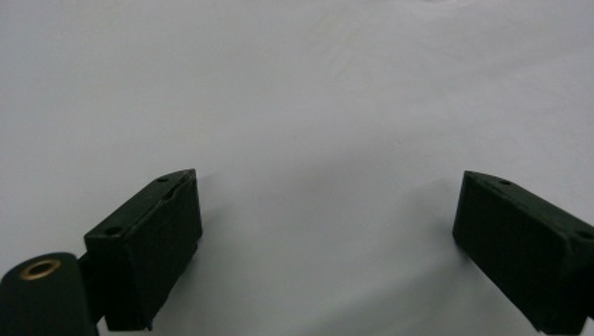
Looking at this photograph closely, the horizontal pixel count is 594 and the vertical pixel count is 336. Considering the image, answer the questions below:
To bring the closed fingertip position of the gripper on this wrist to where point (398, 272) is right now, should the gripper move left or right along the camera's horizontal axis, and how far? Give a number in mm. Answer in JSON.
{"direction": "right", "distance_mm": 23}

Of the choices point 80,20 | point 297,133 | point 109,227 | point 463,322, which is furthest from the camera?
point 80,20

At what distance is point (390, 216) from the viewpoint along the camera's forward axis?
10.7 cm

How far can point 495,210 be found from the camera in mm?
72

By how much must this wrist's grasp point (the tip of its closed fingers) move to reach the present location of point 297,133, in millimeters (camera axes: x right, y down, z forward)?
(-9, -21, 10)

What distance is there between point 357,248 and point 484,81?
9.6cm

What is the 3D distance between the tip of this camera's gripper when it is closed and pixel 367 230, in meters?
0.022

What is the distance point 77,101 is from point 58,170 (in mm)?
34

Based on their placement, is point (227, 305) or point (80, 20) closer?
point (227, 305)

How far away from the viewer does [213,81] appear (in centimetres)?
13.7

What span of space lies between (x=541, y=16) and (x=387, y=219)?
0.142 meters

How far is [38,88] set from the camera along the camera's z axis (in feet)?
0.449

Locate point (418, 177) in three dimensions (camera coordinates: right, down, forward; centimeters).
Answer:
(4.5, 0.3, 11.4)

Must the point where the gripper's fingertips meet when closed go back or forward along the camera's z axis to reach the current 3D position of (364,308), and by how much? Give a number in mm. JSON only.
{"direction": "back", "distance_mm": 20}

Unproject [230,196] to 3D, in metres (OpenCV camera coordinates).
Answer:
(-0.024, 0.010, 0.111)

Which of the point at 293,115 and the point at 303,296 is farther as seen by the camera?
the point at 293,115

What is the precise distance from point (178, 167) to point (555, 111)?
15.6cm

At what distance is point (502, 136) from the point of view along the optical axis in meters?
0.121

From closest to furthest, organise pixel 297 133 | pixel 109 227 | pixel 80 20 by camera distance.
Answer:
pixel 109 227
pixel 297 133
pixel 80 20

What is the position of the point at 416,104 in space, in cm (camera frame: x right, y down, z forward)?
(5.1, -2.7, 12.9)

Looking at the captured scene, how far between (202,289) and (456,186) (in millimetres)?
95

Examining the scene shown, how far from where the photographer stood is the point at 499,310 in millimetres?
92

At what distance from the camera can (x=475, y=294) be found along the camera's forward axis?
0.094m

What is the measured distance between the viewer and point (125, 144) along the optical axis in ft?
0.402

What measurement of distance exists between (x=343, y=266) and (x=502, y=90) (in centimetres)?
10.5

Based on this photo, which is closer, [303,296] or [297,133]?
[303,296]

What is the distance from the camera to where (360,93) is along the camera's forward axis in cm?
13.3
